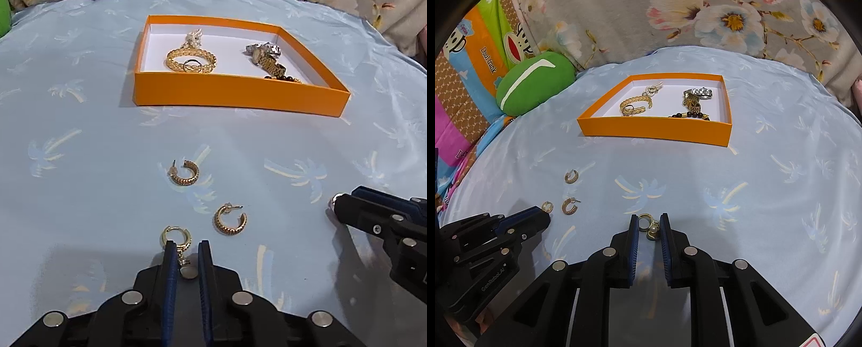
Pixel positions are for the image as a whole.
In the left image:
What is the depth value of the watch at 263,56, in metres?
About 0.294m from the camera.

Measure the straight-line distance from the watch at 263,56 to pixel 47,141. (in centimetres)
Around 25.8cm, point to point.

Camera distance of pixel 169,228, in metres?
Approximately 0.138m.

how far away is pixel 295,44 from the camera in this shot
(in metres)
I'd say 0.325m.

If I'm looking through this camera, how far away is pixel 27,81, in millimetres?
226mm or so.

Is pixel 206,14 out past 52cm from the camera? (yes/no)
No

